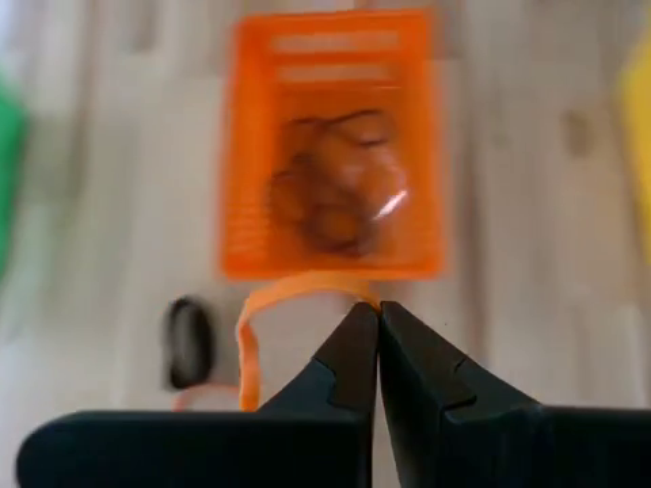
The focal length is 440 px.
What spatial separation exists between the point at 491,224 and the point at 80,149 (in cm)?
28.0

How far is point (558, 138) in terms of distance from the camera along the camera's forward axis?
0.909 ft

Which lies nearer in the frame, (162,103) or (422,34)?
(422,34)

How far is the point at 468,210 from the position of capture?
273 millimetres

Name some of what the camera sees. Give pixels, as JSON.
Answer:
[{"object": "thin orange rubber band", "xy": [258, 326]}]

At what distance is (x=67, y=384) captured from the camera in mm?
275

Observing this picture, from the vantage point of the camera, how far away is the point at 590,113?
0.28 m

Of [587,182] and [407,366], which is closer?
[407,366]

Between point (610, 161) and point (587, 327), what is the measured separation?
0.348 ft

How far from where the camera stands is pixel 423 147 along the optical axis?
0.24 m

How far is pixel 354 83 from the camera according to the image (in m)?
0.29

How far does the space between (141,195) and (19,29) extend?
6.74 inches

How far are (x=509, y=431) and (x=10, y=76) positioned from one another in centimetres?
40.2

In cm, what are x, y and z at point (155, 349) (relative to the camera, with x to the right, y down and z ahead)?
(-10.5, 6.5, 27.4)

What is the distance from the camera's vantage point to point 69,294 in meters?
0.29

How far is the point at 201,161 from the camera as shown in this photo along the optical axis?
298 millimetres

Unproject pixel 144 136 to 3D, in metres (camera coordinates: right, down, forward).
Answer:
(-0.124, -0.074, 0.306)

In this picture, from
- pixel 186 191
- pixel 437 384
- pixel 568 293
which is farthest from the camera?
pixel 186 191
